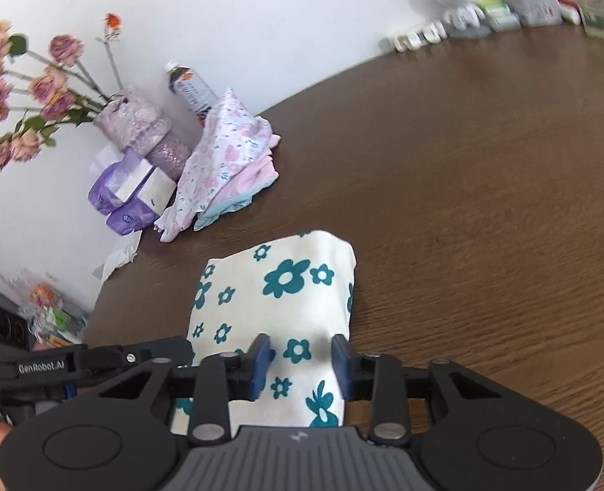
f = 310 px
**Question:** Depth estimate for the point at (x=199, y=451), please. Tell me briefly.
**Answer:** Approximately 0.047 m.

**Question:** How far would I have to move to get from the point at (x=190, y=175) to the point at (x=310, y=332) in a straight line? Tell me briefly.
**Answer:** My estimate is 0.401 m.

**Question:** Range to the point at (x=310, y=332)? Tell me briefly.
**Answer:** Depth: 0.165 m.

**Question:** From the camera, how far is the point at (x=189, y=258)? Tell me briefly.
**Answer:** Around 0.401 m.

